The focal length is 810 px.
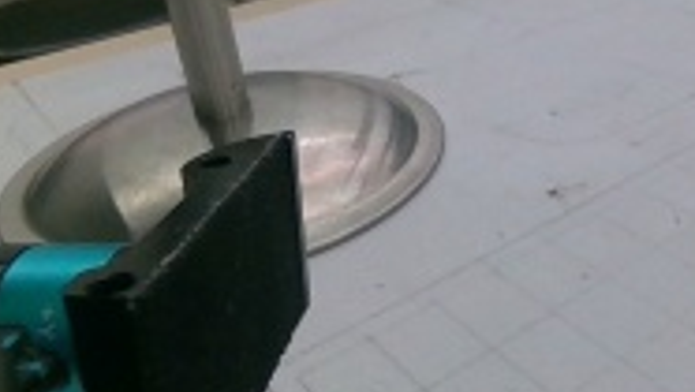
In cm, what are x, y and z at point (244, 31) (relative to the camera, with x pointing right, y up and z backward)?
(-4.9, 8.3, -42.1)

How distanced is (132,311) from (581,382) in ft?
0.437

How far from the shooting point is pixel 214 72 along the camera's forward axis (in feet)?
0.906

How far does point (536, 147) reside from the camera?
27.6 centimetres

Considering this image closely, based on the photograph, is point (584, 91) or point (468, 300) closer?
point (468, 300)

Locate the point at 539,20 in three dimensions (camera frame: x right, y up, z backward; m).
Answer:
(0.094, 0.086, -0.386)

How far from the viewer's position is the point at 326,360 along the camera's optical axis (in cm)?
20.1

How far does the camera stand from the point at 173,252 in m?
0.077

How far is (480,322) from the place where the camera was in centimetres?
20.2

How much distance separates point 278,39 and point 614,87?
17.3 centimetres

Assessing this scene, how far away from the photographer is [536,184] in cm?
25.5

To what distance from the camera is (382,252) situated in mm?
236

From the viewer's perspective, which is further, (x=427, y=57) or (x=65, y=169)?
(x=427, y=57)

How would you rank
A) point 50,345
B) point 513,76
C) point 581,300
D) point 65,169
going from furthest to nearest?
point 513,76 > point 65,169 > point 581,300 > point 50,345

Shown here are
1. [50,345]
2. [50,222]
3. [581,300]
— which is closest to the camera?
[50,345]

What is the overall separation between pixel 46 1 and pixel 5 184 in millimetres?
1070

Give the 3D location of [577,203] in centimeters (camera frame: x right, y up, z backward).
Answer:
(7.0, -0.3, -24.1)

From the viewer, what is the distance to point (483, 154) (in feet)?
0.907

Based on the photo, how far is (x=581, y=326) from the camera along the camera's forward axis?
19.4 centimetres

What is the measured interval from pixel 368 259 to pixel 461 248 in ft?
0.086

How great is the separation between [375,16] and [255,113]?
4.88 inches

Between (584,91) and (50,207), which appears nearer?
(50,207)

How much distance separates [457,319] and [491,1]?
0.852 ft
